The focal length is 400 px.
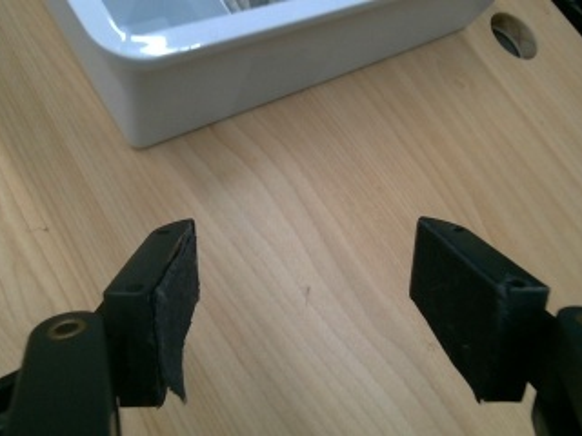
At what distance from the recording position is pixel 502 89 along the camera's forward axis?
0.312 meters

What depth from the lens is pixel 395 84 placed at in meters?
0.274

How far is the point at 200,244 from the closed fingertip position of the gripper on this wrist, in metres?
0.091

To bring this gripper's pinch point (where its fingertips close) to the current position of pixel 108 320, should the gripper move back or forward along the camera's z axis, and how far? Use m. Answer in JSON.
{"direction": "back", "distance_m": 0.046}

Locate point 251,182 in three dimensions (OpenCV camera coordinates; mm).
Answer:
(-21, -19, 211)

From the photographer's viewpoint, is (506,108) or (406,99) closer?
(406,99)

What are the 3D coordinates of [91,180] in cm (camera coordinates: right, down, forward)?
(-9.4, -1.8, 18.3)

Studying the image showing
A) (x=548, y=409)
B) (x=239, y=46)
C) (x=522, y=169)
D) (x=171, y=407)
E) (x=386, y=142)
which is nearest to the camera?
(x=548, y=409)

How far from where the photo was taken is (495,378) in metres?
0.074

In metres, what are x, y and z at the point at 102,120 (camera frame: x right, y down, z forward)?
(-0.095, -0.049, 0.194)

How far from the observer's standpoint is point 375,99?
0.262 metres

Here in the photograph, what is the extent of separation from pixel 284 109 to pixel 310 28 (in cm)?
6.3

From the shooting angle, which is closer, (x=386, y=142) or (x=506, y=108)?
(x=386, y=142)

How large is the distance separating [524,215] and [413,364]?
13.9 centimetres

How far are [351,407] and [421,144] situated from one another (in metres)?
0.167

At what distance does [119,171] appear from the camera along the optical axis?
0.188 m

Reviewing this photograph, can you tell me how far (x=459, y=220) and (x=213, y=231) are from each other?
155 millimetres

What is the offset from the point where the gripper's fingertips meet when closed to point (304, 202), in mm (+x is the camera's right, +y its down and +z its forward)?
(3, -15, 106)

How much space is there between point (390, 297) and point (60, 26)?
0.226m

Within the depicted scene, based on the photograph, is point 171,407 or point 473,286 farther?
point 171,407

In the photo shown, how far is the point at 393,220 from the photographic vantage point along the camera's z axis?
0.235 m

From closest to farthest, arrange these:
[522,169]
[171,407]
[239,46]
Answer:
1. [239,46]
2. [171,407]
3. [522,169]

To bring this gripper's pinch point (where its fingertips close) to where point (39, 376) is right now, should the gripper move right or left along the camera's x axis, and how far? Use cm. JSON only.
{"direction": "left", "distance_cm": 3.9}

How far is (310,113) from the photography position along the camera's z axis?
0.240 metres

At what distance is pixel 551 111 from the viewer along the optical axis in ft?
1.065

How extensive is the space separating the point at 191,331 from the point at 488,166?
0.739 feet

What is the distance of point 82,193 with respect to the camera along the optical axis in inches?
7.06
